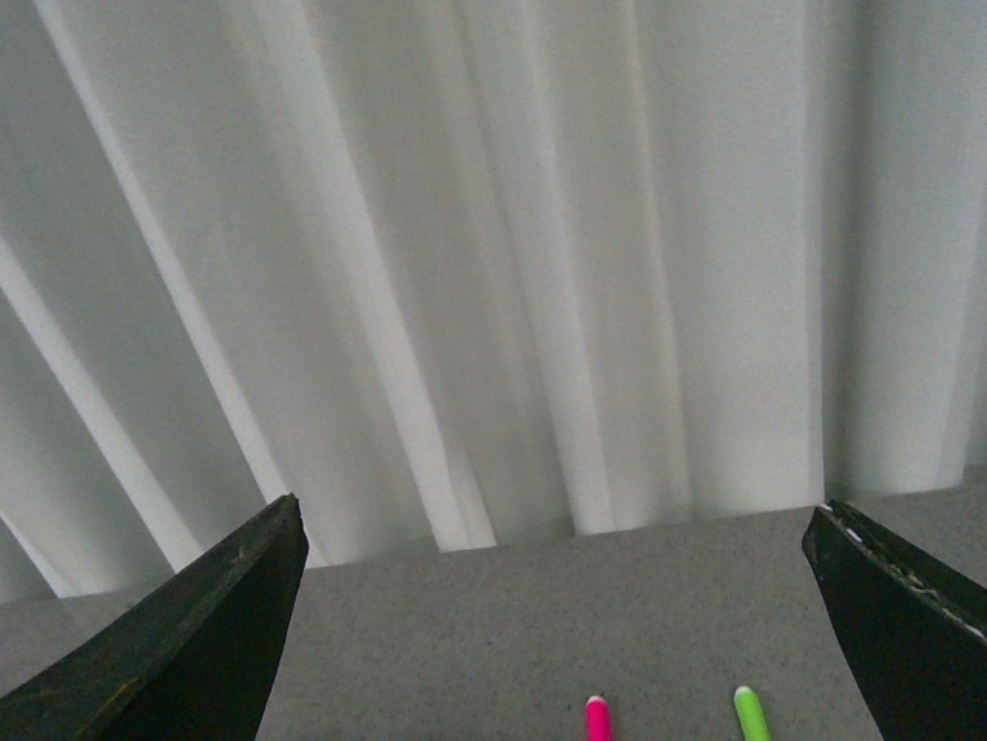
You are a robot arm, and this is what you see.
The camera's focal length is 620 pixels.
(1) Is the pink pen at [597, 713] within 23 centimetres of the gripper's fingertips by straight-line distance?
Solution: no
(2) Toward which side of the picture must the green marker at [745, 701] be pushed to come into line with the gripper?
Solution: left
